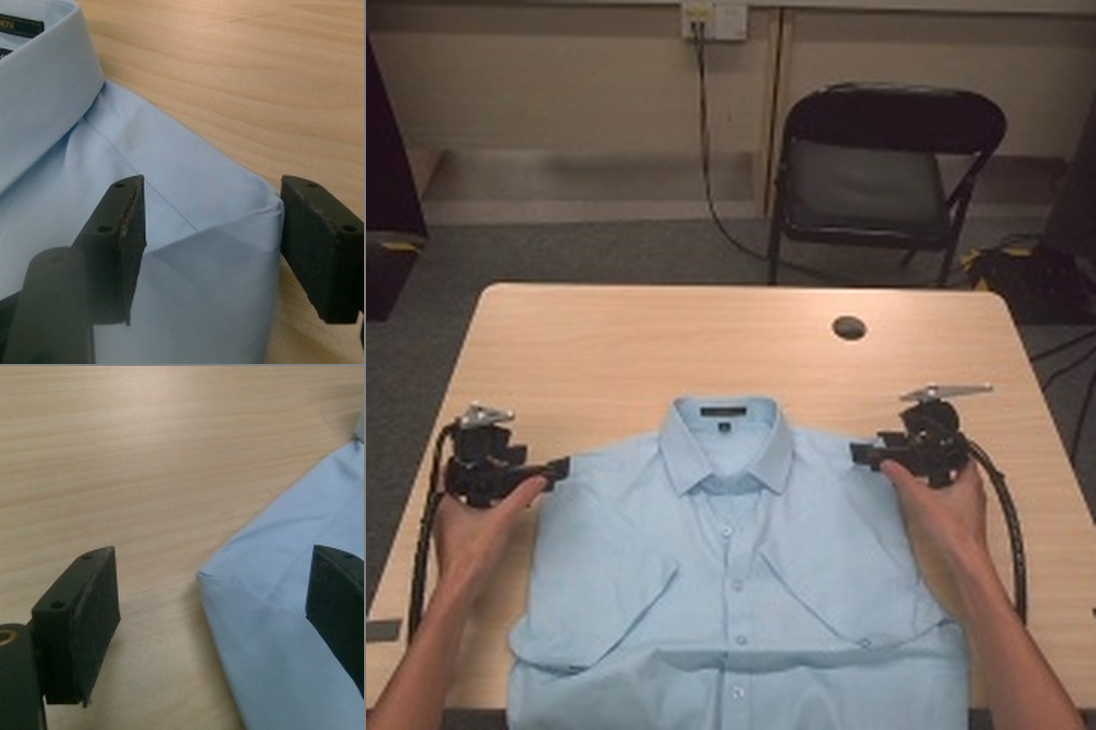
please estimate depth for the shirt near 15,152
~6.2 inches
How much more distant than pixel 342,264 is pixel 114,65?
~4.8 inches
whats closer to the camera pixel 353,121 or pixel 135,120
pixel 353,121
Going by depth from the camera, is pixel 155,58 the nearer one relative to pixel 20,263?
no
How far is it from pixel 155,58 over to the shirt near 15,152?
~3.6 inches
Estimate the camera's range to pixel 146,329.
~4.0 inches
